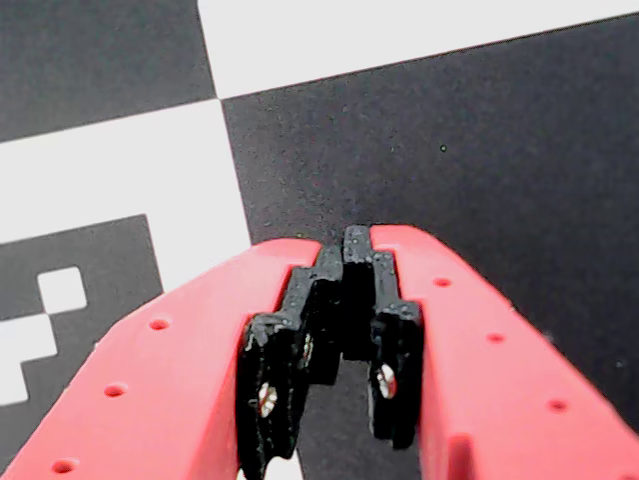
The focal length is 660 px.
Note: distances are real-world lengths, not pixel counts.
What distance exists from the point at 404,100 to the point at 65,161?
5.1 centimetres

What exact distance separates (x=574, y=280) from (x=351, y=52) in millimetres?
49

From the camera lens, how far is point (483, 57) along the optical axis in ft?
0.315

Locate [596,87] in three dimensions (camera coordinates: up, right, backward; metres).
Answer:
(0.023, 0.039, -0.097)

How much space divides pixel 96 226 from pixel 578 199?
0.239 feet

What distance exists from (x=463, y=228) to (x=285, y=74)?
0.035 m

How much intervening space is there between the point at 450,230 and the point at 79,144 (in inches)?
2.23

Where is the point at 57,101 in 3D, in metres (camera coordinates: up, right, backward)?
(0.020, -0.042, -0.093)

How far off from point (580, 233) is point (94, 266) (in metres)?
0.074

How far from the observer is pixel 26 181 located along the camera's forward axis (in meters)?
0.094

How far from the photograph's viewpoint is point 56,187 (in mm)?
94

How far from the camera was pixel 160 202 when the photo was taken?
9.6 centimetres

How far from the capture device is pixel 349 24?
0.310 ft

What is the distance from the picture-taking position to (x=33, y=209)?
0.094 meters

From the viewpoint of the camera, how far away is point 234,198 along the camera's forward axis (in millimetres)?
96

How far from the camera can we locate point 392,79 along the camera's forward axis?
0.096 metres

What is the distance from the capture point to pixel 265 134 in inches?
3.77

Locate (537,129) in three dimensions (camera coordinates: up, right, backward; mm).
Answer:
(16, 30, -98)
